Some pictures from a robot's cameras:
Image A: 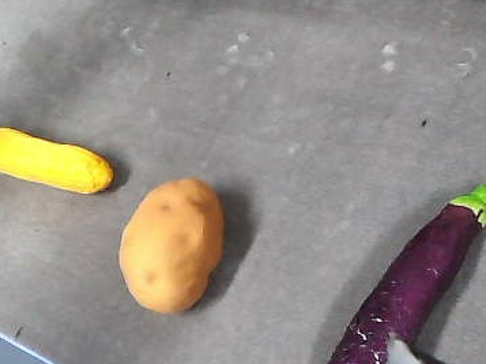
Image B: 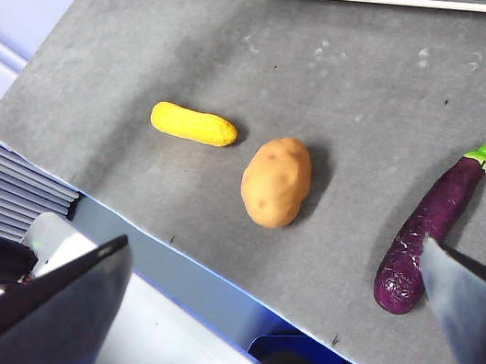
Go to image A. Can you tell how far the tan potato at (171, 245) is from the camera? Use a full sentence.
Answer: The distance from the camera to the tan potato at (171, 245) is 15.1 inches.
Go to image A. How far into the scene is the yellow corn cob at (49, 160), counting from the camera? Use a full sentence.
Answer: The camera is separated from the yellow corn cob at (49, 160) by 19.3 inches.
